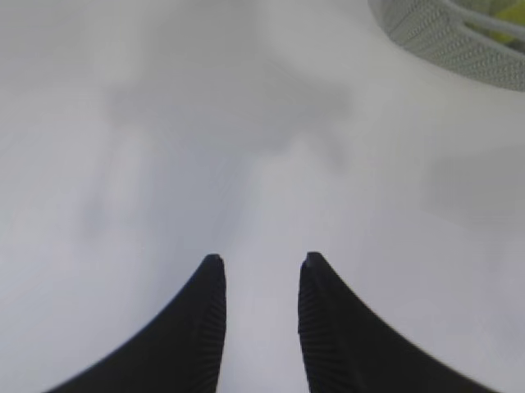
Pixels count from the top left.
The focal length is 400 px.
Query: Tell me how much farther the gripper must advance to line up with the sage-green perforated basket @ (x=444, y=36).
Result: It's 13.7 cm.
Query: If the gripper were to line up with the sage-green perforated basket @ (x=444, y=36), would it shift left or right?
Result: Right.
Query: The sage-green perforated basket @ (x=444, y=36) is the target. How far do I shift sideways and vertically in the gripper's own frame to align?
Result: Shift 10.5 cm right and 5.3 cm up.
